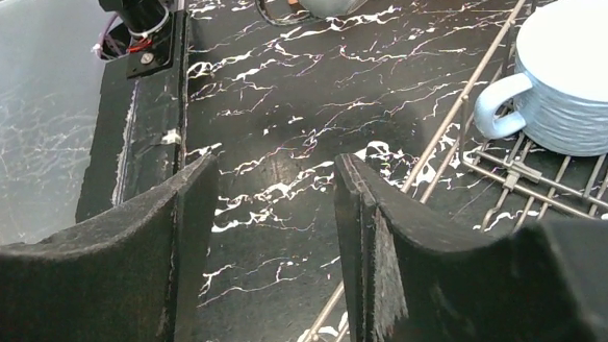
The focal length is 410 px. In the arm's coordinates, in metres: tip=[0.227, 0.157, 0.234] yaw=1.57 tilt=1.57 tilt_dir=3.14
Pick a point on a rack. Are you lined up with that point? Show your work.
Rack: at (521, 182)
Spot straight below the gripper: (362, 310)
Error right in the picture: about 0.142 m
Error up in the picture: about 0.085 m
Picture right, in the arm's axes = (cos(yaw), sin(yaw)) = (cos(1.57), sin(1.57)) = (0.001, 1.000)
Picture up, in the arm's axes = (-sin(yaw), cos(yaw)) = (-1.000, 0.001)
Move = error right * picture right + error up * picture up = 0.142 * (0.001, 1.000) + 0.085 * (-1.000, 0.001) = (-0.085, 0.142) m
Goal = tip + move = (0.227, 0.157) + (-0.085, 0.142) = (0.142, 0.299) m
Length of the move = sqrt((-0.085)^2 + 0.142^2) = 0.165 m
Lined up (within 0.02 m)? 0.165 >= 0.02, so no
